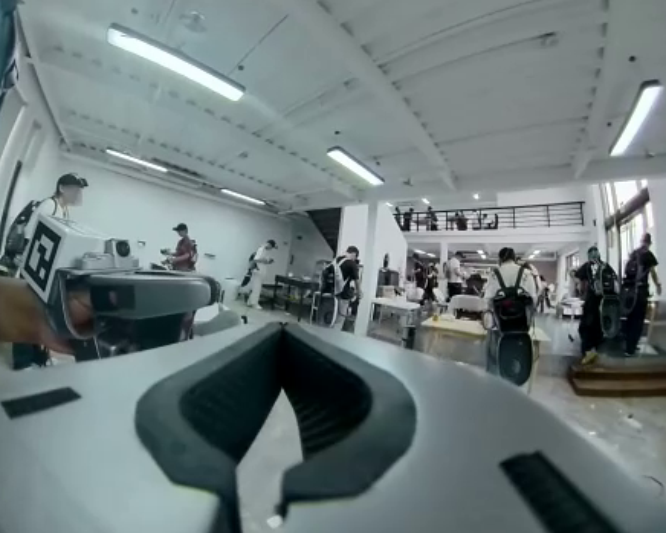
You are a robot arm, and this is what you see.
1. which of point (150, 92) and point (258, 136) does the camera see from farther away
point (258, 136)
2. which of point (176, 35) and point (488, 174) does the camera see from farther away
point (488, 174)
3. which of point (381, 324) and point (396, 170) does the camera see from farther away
point (381, 324)
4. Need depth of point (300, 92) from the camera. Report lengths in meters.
1.76
